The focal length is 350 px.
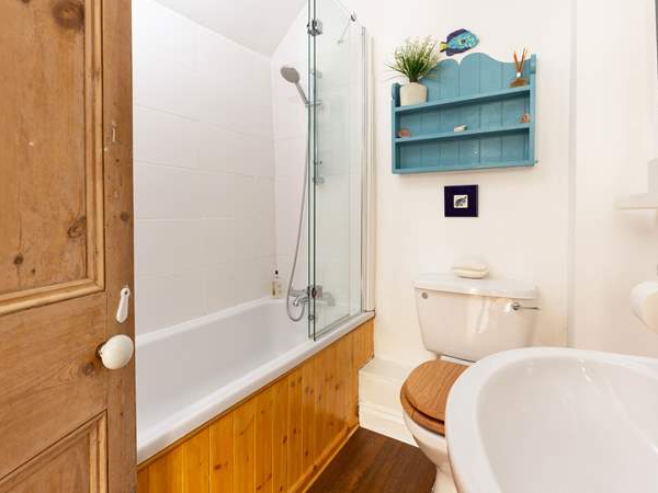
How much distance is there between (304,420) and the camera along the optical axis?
1.42 meters

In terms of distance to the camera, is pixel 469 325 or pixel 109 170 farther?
pixel 469 325

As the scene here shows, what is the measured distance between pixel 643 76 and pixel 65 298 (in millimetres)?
1780

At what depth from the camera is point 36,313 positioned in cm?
50

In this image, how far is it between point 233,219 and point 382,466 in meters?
1.47

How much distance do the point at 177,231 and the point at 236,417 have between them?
1.01 metres

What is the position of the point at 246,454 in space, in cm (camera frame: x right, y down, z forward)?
(-27, 67, 112)

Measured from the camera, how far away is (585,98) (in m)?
1.35

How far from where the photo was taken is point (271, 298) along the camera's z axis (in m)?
2.26

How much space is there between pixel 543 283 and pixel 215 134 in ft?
5.87

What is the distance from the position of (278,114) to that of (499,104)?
129 centimetres

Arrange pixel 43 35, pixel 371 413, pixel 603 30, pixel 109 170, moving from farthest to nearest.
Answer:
1. pixel 371 413
2. pixel 603 30
3. pixel 109 170
4. pixel 43 35

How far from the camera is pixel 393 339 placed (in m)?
1.93

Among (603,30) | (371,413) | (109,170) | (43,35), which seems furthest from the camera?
(371,413)

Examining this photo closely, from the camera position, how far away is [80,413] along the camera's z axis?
582 millimetres

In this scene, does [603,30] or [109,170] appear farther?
[603,30]

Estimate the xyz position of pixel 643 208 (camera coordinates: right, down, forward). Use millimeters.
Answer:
(925, -111, 1043)

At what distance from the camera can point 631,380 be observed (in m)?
0.67

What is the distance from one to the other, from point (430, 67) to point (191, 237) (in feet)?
4.78

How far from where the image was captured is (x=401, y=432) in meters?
1.72

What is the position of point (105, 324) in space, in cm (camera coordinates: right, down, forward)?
(-40, 14, 62)

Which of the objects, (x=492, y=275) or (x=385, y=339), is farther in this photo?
(x=385, y=339)

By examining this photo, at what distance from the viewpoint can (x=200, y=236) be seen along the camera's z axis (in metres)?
1.84
